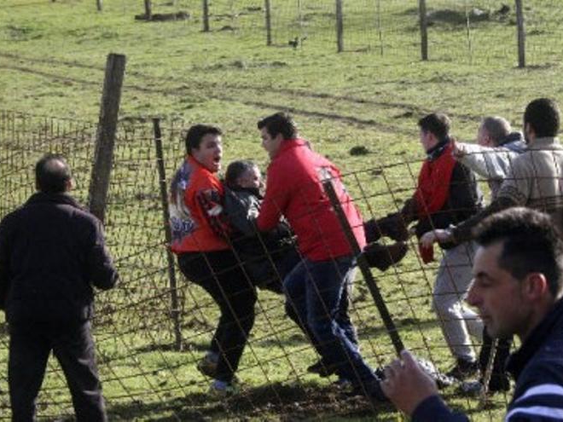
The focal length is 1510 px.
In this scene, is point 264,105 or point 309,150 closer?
point 309,150

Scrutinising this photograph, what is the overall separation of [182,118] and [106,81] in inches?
508

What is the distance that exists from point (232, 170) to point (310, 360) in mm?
1486

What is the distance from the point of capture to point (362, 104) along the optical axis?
2277 centimetres

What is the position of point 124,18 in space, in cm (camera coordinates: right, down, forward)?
(-415, -508, 3970)

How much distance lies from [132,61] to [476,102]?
432 inches

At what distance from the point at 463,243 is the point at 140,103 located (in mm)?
16377

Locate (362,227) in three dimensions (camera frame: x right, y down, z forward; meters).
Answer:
(0.46, 0.09, 8.60)

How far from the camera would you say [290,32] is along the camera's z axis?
113ft

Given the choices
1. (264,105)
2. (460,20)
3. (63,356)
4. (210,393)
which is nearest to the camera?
(63,356)

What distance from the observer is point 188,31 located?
36020 mm

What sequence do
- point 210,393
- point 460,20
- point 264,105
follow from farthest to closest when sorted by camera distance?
point 460,20
point 264,105
point 210,393

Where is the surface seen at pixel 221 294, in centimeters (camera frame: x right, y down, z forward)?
(-36, 49, 892)

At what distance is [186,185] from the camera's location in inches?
349

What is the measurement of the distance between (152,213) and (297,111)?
8441 millimetres

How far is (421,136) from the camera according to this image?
8.58 metres

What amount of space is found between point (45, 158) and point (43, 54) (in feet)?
85.9

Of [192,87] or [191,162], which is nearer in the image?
[191,162]

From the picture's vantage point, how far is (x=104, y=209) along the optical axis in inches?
372

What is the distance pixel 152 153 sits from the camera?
54.0 ft

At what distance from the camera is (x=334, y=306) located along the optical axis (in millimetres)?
8517

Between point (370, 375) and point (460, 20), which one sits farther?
point (460, 20)

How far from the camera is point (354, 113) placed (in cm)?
2183
